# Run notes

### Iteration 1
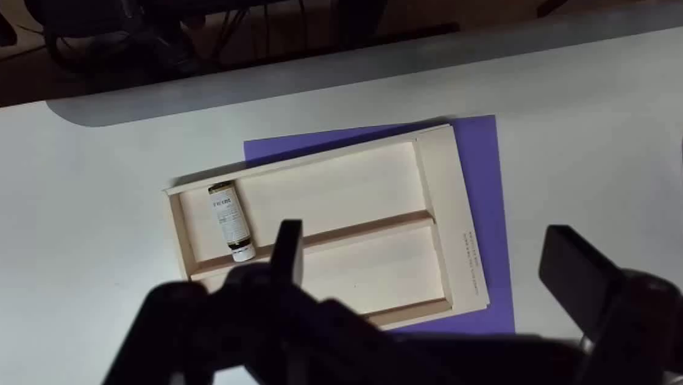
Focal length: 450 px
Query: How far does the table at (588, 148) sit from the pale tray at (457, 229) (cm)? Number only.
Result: 16.6

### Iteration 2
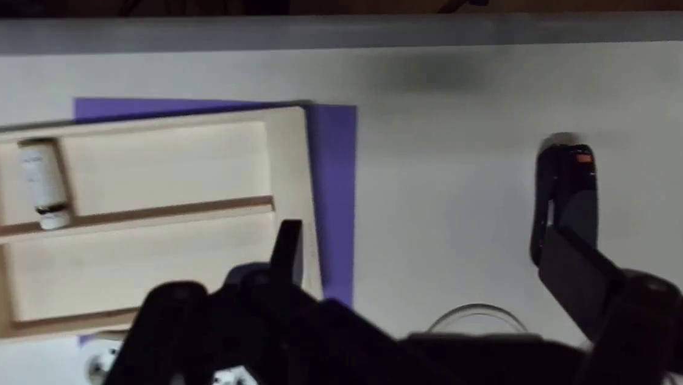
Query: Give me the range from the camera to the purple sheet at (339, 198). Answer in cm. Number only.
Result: 45.0

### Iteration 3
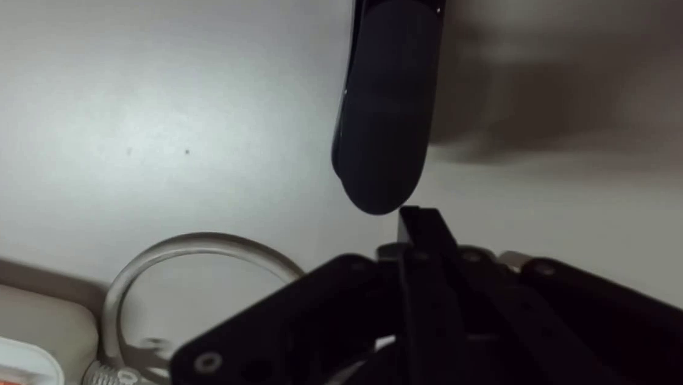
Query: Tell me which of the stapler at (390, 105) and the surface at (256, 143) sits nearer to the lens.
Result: stapler at (390, 105)
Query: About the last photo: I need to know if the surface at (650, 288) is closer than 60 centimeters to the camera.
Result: yes
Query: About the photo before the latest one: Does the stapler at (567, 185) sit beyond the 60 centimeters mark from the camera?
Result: no
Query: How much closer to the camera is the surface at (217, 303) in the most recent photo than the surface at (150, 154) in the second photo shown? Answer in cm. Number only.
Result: 13.9
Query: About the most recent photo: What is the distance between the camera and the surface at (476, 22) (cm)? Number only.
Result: 22.2
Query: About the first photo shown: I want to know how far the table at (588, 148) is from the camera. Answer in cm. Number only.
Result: 47.3
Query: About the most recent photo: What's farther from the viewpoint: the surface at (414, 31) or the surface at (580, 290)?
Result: surface at (414, 31)
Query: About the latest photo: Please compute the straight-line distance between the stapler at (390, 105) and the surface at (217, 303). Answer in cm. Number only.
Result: 17.6
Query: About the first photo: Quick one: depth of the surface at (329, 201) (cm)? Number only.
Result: 46.2
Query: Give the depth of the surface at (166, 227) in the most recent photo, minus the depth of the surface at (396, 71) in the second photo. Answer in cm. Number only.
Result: -18.8
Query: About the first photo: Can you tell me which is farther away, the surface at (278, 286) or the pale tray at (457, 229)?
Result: pale tray at (457, 229)
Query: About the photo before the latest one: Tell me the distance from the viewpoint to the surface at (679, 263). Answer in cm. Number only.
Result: 52.6
